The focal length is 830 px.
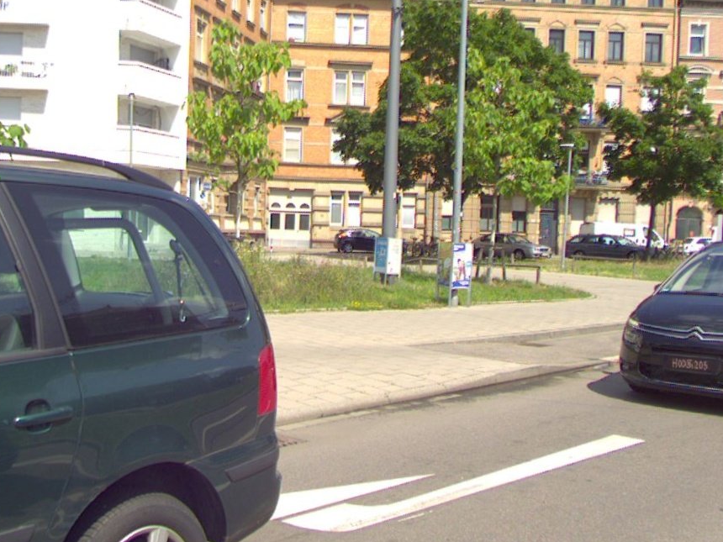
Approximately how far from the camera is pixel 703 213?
60.6 m

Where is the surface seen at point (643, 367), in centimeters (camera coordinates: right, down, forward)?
(268, 91, 904)

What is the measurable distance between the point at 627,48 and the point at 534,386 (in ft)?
173

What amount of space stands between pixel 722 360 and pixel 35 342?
6715mm

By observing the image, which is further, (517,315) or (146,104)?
(146,104)

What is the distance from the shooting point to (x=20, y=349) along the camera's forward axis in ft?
11.9

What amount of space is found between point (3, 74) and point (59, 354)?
33.7 metres

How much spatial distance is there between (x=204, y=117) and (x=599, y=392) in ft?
31.8

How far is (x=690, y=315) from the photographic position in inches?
345

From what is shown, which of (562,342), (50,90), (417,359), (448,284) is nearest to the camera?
(417,359)

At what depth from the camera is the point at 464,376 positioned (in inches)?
372

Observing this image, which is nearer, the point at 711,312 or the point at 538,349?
the point at 711,312

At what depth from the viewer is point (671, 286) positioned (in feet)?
32.1

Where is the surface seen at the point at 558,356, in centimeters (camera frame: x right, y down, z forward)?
(246, 106, 1171)

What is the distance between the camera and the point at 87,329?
13.2 feet

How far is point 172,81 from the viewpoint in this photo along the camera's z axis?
1500 inches

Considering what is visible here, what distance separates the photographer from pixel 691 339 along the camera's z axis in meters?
8.70

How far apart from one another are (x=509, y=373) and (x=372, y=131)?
93.7 ft

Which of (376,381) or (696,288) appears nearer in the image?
(376,381)

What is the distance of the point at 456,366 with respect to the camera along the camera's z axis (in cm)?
986

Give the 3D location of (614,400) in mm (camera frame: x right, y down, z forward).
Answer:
(2383, 1210, 8945)

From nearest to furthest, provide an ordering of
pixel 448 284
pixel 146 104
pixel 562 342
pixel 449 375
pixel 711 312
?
pixel 711 312 → pixel 449 375 → pixel 562 342 → pixel 448 284 → pixel 146 104

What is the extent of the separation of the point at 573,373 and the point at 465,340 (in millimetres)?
2410
